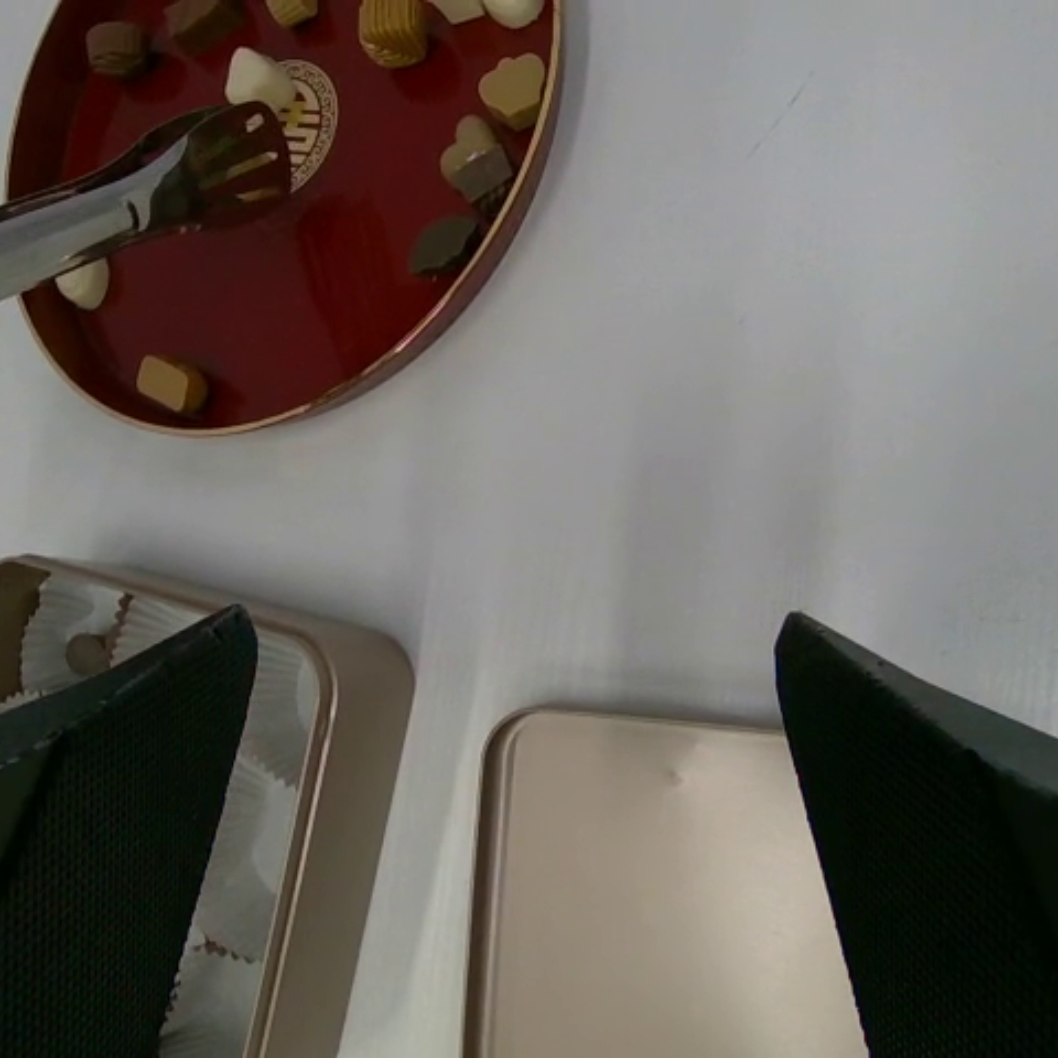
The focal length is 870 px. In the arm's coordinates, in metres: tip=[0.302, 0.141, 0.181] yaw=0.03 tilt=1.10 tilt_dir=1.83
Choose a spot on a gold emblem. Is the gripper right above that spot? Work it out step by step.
Gold emblem: pixel (311, 122)
Where the gripper would land: (708, 658)
Offset right in the image ~ -0.172 m
Offset up in the image ~ 0.242 m
Image right, in the arm's axes = (cos(yaw), sin(yaw)) = (cos(0.03), sin(0.03)) = (1.000, 0.030)
Image up, in the arm's axes = (-sin(yaw), cos(yaw)) = (-0.030, 1.000)
Move = offset right * image right + offset up * image up = -0.172 * (1.000, 0.030) + 0.242 * (-0.030, 1.000) = (-0.179, 0.237) m
Goal = tip + move = (0.302, 0.141) + (-0.179, 0.237) = (0.123, 0.378) m
Distance to move = sqrt((-0.179)**2 + 0.237**2) = 0.297 m
Lined up (within 0.02 m)? 0.297 >= 0.02, so no
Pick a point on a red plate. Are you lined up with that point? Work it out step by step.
Red plate: pixel (296, 307)
Where the gripper would land: (708, 658)
Offset right in the image ~ -0.175 m
Offset up in the image ~ 0.153 m
Image right, in the arm's axes = (cos(yaw), sin(yaw)) = (cos(0.03), sin(0.03)) = (1.000, 0.030)
Image up, in the arm's axes = (-sin(yaw), cos(yaw)) = (-0.030, 1.000)
Move = offset right * image right + offset up * image up = -0.175 * (1.000, 0.030) + 0.153 * (-0.030, 1.000) = (-0.180, 0.148) m
Goal = tip + move = (0.302, 0.141) + (-0.180, 0.148) = (0.122, 0.289) m
Distance to move = sqrt((-0.180)**2 + 0.148**2) = 0.233 m
Lined up (within 0.02 m)? 0.233 >= 0.02, so no
